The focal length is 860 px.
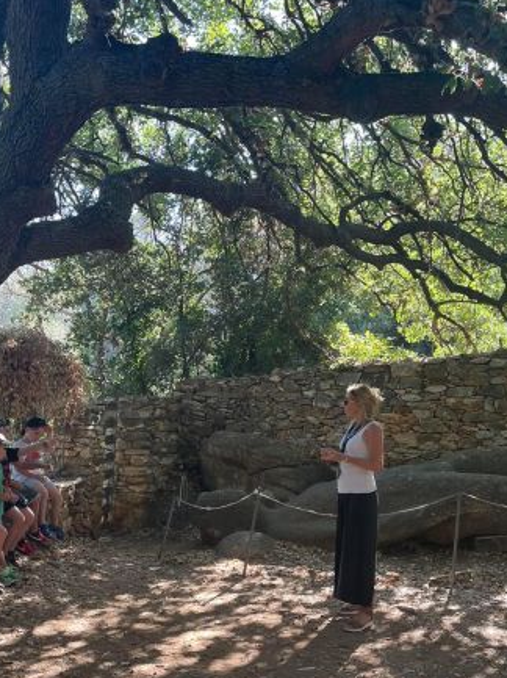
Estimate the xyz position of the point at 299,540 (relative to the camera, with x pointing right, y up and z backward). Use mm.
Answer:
(518, -2269, -9629)

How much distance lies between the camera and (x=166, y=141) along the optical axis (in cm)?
1199

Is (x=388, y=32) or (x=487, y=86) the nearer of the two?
(x=487, y=86)

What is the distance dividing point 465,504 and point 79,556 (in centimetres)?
406

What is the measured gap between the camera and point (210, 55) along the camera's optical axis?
24.6ft

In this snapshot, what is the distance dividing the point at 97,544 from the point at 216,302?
5.35 metres

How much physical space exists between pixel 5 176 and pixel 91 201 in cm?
451

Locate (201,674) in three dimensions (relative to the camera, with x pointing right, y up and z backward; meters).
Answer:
(-0.29, -1.84, -4.67)

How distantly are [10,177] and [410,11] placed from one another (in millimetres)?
3714

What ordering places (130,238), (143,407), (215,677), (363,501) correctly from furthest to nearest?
(143,407), (130,238), (363,501), (215,677)

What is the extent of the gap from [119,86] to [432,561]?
18.5 feet

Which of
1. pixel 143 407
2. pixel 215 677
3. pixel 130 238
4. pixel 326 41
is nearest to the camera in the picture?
pixel 215 677

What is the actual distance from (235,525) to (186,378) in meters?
4.00

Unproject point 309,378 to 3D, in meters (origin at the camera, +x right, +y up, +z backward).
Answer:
(0.78, -0.55, -12.14)

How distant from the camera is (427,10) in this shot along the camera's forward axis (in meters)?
6.22

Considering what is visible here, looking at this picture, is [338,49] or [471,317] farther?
[471,317]

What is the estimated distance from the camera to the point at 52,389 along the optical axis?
33.5 feet

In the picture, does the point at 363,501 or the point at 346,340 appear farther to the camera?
the point at 346,340

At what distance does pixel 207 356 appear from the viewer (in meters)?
14.8

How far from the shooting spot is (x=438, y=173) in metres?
13.0

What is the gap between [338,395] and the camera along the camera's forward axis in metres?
11.8

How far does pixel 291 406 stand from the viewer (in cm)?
1221

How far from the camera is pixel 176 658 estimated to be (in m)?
5.00
